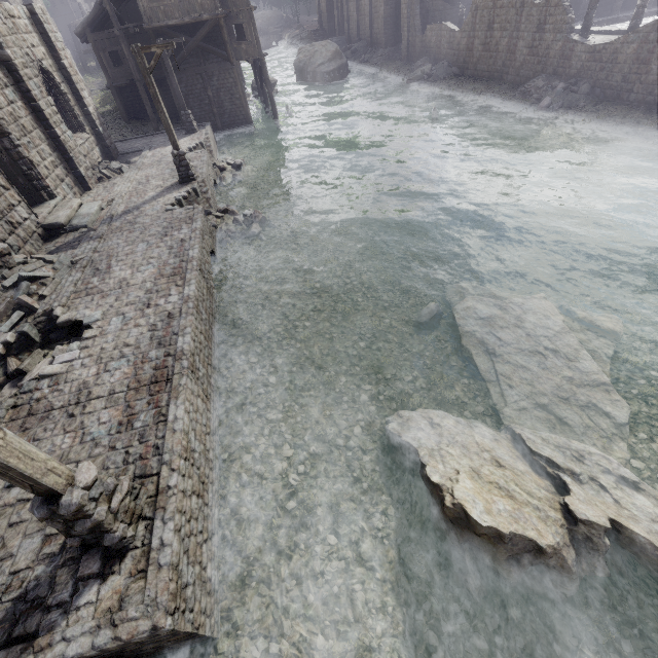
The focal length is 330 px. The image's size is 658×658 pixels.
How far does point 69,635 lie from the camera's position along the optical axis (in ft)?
12.7

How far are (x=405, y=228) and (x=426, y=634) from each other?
1285cm

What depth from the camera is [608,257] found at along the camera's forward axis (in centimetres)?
1123

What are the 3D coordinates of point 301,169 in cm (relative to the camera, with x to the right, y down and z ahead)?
(-169, -992, 2042)

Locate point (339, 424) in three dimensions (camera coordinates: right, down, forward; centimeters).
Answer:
(25, 219, 756)

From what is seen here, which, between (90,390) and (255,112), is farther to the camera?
(255,112)

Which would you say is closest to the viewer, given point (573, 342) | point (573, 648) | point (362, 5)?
point (573, 648)

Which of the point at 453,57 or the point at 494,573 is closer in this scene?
the point at 494,573

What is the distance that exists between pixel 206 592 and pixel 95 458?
286 cm

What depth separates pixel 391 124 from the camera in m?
25.6

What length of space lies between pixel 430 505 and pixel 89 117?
24271 mm

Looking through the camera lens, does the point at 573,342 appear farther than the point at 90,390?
Yes

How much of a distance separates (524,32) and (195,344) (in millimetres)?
31326

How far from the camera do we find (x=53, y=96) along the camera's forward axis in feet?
53.7

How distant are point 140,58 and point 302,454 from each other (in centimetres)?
1529

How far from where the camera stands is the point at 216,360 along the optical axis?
8922 millimetres

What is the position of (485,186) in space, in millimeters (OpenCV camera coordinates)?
(7699, -6993, 16156)

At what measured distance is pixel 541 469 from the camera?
5.86 m

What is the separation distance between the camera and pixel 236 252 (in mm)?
13406

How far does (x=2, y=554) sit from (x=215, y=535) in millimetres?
2920

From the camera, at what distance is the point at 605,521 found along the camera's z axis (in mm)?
4840

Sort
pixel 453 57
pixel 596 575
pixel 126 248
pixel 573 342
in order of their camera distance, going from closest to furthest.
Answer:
pixel 596 575
pixel 573 342
pixel 126 248
pixel 453 57

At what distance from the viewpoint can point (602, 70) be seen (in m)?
19.4
